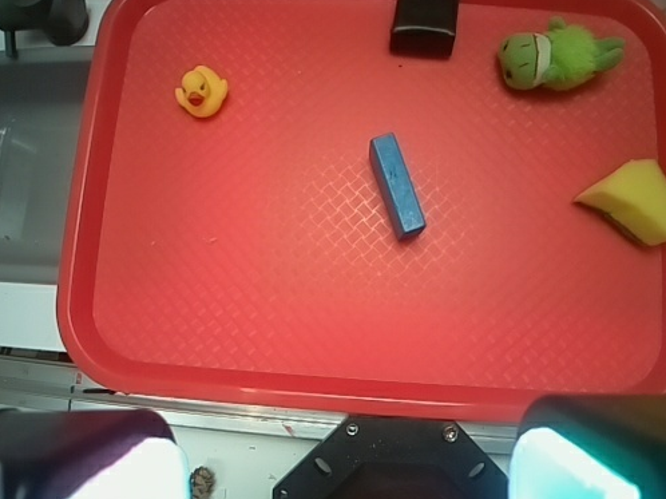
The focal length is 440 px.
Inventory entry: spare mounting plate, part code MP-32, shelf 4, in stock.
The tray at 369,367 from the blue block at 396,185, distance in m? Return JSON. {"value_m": 0.121}
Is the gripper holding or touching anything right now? No, the gripper doesn't appear to be holding or touching anything.
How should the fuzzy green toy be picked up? Gently, with a soft grip around its body.
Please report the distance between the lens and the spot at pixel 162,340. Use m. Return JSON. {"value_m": 0.298}
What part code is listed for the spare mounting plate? The part code listed is MP-32.
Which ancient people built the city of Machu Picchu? Machu Picchu was built by the Inca.
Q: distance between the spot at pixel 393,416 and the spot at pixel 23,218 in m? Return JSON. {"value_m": 0.317}
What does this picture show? A red tray holds several small items, including a rubber duck, a blue block, a fuzzy green toy, a yellow object and a black object, with parts of a gripper at the bottom edge.
